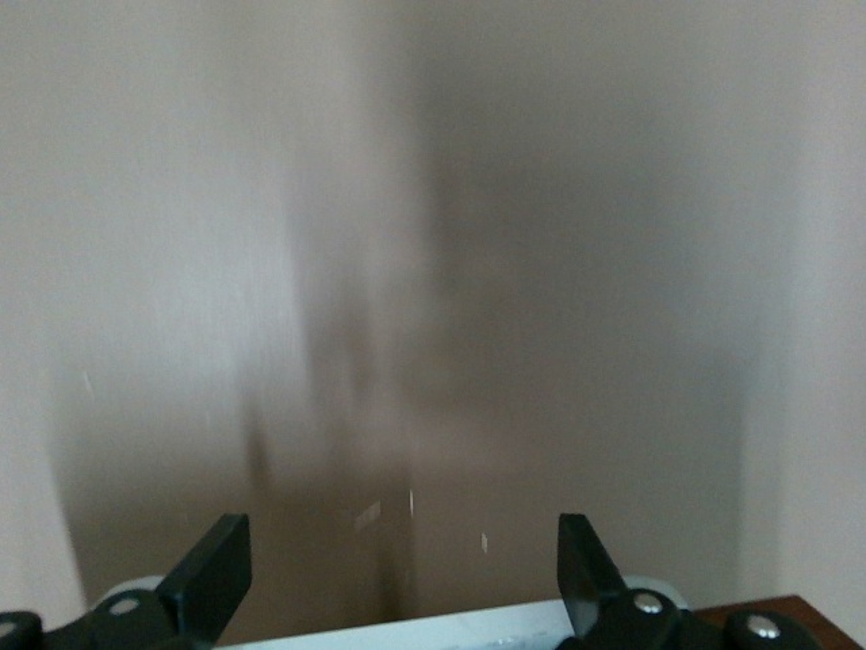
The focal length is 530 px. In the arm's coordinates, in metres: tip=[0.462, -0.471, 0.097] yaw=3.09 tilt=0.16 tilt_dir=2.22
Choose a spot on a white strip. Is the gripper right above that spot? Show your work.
White strip: pixel (406, 630)
Where the gripper would land: (395, 411)
Offset right in the image ~ -0.001 m
Offset up in the image ~ -0.017 m
Image right, in the arm's axes = (cos(yaw), sin(yaw)) = (cos(3.09), sin(3.09)) = (-0.999, 0.052)
Image up, in the arm's axes = (-sin(yaw), cos(yaw)) = (-0.052, -0.999)
Move = offset right * image right + offset up * image up = -0.001 * (-0.999, 0.052) + (-0.017) * (-0.052, -0.999) = (0.002, 0.017) m
Target = tip + move = (0.462, -0.471) + (0.002, 0.017) = (0.464, -0.454) m
Distance to move = sqrt(0.002**2 + 0.017**2) = 0.017 m
Lined up (within 0.02 m)? 0.017 < 0.02, so yes
